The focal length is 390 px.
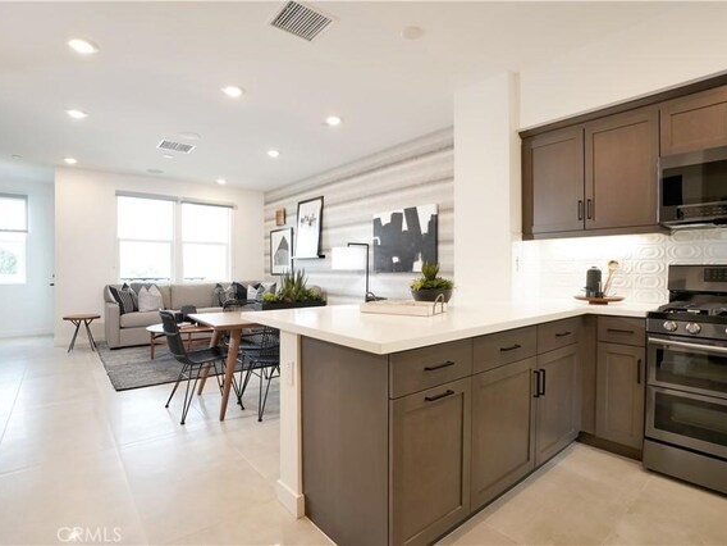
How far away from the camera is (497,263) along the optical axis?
124 inches

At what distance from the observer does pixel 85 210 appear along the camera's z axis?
6458 millimetres

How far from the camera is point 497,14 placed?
7.86ft

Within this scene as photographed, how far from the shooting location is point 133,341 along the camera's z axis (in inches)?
236

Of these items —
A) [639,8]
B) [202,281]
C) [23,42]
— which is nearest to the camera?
[639,8]

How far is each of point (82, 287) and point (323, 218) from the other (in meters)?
3.97

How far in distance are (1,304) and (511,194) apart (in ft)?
27.8

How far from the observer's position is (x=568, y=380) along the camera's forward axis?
241 cm

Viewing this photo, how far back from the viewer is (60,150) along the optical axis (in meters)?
5.38

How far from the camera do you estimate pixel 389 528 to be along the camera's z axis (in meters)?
1.42

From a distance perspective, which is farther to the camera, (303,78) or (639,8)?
(303,78)

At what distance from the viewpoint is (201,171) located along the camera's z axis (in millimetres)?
6522

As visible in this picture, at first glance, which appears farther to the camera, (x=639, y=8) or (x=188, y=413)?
(x=188, y=413)

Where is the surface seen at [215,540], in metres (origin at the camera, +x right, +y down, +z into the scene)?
(-0.65, 1.17, 1.76)

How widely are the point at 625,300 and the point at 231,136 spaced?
4.43 metres

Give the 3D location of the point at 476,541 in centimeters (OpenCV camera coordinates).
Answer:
(50, 117, 169)

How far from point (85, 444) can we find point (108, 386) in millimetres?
1512

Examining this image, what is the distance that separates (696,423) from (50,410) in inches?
182

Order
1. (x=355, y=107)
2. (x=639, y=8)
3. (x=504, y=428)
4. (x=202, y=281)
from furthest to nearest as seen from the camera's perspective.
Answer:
(x=202, y=281) → (x=355, y=107) → (x=639, y=8) → (x=504, y=428)

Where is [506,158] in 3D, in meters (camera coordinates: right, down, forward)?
(1.15, -0.92, 3.09)

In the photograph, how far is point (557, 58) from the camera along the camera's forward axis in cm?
286

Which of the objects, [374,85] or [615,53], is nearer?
[615,53]

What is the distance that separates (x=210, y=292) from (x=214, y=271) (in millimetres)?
746
